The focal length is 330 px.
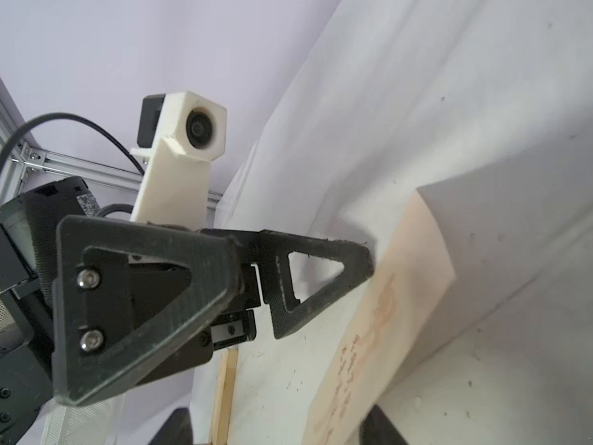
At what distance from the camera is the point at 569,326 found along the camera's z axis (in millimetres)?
93

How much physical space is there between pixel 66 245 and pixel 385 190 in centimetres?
14.8

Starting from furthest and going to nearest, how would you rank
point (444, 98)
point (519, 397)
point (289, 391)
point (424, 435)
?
point (289, 391) → point (444, 98) → point (424, 435) → point (519, 397)

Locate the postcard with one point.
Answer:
(381,335)

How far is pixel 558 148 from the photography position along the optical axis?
10.5 cm

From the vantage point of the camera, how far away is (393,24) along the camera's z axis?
200mm

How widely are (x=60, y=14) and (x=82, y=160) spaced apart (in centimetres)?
36.3

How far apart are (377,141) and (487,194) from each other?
0.08 metres

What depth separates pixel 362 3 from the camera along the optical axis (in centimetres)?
24.3

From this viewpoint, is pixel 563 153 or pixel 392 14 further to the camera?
pixel 392 14

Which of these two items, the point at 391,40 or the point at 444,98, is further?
the point at 391,40

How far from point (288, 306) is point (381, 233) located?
7.4cm

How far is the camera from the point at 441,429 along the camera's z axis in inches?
4.74

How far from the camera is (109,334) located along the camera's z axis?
0.382 feet

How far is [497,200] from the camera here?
118 millimetres

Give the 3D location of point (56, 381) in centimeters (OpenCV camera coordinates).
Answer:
(-8.9, 5.5, 11.1)

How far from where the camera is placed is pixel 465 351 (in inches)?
4.68

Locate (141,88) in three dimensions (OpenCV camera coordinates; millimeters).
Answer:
(-212, -169, 435)
